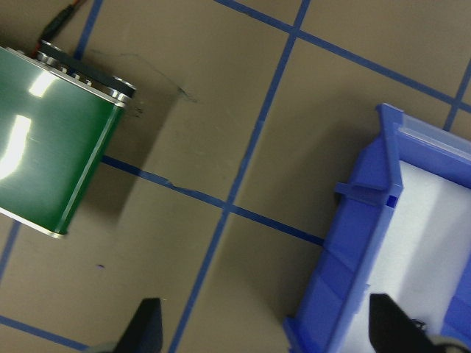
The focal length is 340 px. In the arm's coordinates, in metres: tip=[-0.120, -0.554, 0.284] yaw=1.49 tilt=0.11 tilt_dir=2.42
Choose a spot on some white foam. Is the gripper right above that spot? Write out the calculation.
White foam: pixel (425, 248)
Spot straight below the gripper: (232, 220)
Offset right in the image ≈ 0.259 m
Offset up in the image ≈ -0.043 m
Image right, in the arm's axes = (cos(yaw), sin(yaw)) = (cos(1.49), sin(1.49)) = (0.081, 0.997)
Image up, in the arm's axes = (-sin(yaw), cos(yaw)) = (-0.997, 0.081)
Move = offset right · image right + offset up · image up = 0.259 · (0.081, 0.997) + (-0.043) · (-0.997, 0.081) = (0.064, 0.255) m
Target = tip + move = (-0.120, -0.554) + (0.064, 0.255) = (-0.056, -0.299) m
Distance to move = √(0.064² + 0.255²) = 0.263 m
Lined up (within 0.02 m)? 0.263 ≥ 0.02, so no
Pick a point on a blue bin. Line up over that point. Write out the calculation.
Blue bin: pixel (337, 286)
Spot straight below the gripper: (232, 220)
Offset right in the image ≈ 0.108 m
Offset up in the image ≈ -0.063 m
Image right, in the arm's axes = (cos(yaw), sin(yaw)) = (cos(1.49), sin(1.49)) = (0.081, 0.997)
Image up, in the arm's axes = (-sin(yaw), cos(yaw)) = (-0.997, 0.081)
Move = offset right · image right + offset up · image up = 0.108 · (0.081, 0.997) + (-0.063) · (-0.997, 0.081) = (0.072, 0.103) m
Target = tip + move = (-0.120, -0.554) + (0.072, 0.103) = (-0.048, -0.451) m
Distance to move = √(0.072² + 0.103²) = 0.126 m
Lined up before the move (within 0.02 m)? 0.126 ≥ 0.02, so no
